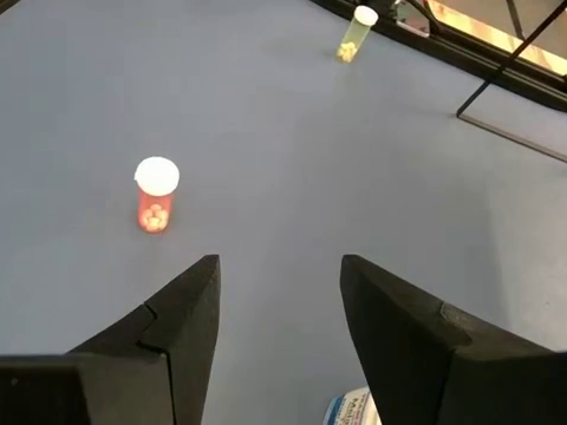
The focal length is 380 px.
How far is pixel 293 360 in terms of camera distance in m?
0.269

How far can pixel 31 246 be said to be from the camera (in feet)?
0.821

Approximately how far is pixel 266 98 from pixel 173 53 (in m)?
0.110

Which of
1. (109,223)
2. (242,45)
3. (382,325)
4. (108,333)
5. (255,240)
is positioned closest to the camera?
(108,333)

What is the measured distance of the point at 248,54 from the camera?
43.9 centimetres

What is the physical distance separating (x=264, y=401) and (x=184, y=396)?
202 mm

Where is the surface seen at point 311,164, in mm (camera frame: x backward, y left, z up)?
(-376, -26, 46)

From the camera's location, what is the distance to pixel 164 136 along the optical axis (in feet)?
1.109

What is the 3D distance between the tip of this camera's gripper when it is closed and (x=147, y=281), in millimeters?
185

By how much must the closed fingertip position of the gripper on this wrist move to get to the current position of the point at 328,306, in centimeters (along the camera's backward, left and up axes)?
(-19.1, -3.2, -5.4)

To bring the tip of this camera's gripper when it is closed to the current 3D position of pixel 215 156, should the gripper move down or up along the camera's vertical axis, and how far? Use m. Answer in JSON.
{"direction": "up", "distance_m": 0.068}

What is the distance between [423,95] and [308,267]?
0.319 meters

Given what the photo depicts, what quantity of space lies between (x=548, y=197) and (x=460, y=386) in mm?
497

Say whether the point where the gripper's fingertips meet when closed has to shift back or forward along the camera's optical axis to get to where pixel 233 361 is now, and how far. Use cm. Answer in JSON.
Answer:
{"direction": "forward", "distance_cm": 14.6}

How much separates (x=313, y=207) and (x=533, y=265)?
233 mm

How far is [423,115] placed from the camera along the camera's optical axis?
48.4 centimetres

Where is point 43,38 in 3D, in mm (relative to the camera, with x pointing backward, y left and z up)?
(-354, 233, 170)

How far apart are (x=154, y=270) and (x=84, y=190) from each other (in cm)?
8.5

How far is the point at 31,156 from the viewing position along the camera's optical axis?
0.285 meters

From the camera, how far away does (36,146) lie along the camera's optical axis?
291 millimetres

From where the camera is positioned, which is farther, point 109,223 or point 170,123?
point 170,123

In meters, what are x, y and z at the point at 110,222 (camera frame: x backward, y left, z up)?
(-0.278, 0.129, -0.007)

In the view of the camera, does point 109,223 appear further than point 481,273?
No

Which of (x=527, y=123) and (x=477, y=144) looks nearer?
(x=477, y=144)

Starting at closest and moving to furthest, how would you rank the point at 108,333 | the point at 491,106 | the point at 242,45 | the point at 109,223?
the point at 108,333
the point at 109,223
the point at 242,45
the point at 491,106

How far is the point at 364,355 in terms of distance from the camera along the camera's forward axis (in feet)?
0.310

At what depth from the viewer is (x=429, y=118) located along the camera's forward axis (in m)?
0.482
